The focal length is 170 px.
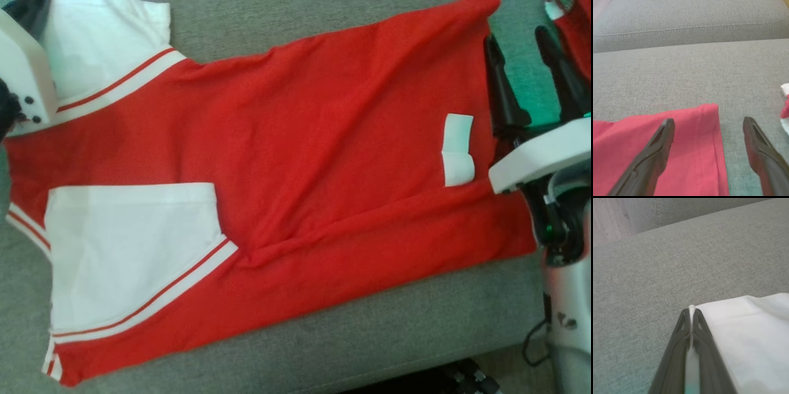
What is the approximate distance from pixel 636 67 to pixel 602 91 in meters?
0.056

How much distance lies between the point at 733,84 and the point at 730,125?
5.7 centimetres

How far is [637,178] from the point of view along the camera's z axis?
2.63 inches

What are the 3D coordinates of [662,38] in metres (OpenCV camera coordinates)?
(-0.066, -0.140, 0.419)

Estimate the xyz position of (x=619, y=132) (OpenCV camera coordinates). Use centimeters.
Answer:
(-5.4, 2.6, 13.2)

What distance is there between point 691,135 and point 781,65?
0.155 meters

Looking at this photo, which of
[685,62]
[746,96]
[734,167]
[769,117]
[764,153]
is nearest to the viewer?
[764,153]

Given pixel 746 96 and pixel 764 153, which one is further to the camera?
pixel 746 96

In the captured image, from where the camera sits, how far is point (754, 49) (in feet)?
0.830

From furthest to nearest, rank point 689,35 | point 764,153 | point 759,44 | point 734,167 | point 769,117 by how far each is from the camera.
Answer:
point 689,35 > point 759,44 > point 769,117 > point 734,167 > point 764,153

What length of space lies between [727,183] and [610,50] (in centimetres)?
43.2

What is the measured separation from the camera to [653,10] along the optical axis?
0.448 m

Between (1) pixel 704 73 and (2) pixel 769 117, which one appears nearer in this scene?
(2) pixel 769 117

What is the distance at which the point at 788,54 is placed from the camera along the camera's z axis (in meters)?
0.233

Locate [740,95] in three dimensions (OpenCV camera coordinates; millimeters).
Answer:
(53, -3, 179)

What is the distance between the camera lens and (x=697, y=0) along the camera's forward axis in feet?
1.465

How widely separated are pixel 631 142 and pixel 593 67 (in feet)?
0.595

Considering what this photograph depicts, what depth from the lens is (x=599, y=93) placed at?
20.5 centimetres

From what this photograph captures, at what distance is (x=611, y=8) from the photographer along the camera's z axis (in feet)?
1.643

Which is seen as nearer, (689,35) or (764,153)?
(764,153)

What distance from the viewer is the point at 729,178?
0.397 ft

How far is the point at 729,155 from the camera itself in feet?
0.437

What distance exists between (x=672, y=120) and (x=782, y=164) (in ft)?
0.204
